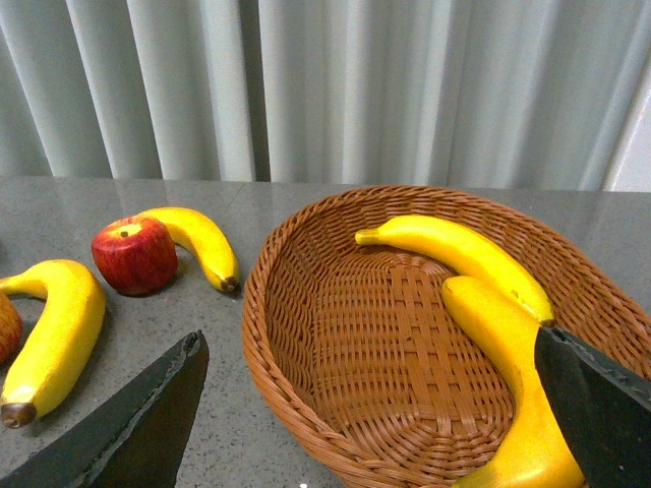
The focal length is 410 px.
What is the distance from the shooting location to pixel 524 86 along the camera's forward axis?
22.01 inches

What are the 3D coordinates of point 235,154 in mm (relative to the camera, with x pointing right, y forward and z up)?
(-140, 624, 146)

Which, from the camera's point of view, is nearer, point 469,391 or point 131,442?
point 131,442

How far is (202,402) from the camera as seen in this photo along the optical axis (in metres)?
0.272

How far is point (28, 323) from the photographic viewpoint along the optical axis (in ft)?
1.111

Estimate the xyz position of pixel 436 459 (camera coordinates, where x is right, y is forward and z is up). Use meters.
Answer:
(0.063, 0.228, -0.119)

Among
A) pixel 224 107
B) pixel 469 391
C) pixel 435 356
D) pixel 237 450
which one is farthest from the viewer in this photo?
pixel 224 107

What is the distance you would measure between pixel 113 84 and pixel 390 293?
0.507 meters

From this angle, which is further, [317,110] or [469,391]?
[317,110]

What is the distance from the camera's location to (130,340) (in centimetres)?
32.3

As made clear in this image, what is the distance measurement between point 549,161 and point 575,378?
630mm

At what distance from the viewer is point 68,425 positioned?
25.5 cm

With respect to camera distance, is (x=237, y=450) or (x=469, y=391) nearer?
(x=237, y=450)

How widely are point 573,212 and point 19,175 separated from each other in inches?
33.60

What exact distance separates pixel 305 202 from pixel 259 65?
20.3 cm

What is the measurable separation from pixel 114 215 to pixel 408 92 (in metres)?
0.444

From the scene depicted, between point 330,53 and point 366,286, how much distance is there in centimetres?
37.2

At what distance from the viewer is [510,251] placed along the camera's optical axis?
37.2 cm

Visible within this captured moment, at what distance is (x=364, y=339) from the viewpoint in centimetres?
31.1

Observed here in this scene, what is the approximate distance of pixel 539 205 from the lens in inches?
22.08

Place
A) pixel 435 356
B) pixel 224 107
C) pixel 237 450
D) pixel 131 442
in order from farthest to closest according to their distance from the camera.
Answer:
1. pixel 224 107
2. pixel 435 356
3. pixel 237 450
4. pixel 131 442

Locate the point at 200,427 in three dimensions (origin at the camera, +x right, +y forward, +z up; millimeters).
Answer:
(-79, 256, -114)

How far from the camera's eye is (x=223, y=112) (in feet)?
1.963
